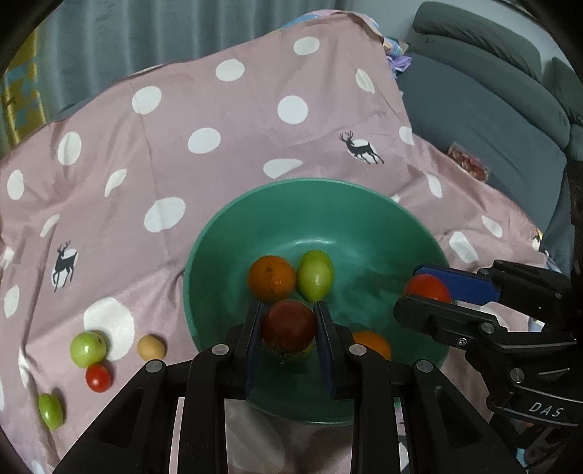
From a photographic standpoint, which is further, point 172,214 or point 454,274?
point 172,214

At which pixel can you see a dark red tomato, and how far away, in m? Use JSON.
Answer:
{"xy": [289, 324], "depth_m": 0.102}

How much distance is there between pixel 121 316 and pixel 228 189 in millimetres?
231

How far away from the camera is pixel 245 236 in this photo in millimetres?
211

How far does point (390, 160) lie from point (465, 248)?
0.828ft

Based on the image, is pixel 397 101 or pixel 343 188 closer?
pixel 343 188

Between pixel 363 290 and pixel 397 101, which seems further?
pixel 397 101

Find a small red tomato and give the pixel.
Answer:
(98, 377)

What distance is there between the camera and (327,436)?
0.122m

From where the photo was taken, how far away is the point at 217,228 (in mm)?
176

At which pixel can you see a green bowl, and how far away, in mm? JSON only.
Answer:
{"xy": [364, 204], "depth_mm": 217}

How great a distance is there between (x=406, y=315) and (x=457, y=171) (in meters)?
0.522

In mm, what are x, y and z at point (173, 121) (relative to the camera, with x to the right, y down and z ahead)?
(-243, -268, 369)

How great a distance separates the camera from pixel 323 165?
0.366 metres

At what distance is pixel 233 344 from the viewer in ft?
0.280

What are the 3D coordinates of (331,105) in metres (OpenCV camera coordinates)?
(0.093, -0.320, 0.423)

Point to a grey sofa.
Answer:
(491, 109)

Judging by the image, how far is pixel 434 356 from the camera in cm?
11.4

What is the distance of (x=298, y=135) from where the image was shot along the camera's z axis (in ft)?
1.425

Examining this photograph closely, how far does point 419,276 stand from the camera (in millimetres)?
110

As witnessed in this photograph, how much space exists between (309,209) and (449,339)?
0.185 metres
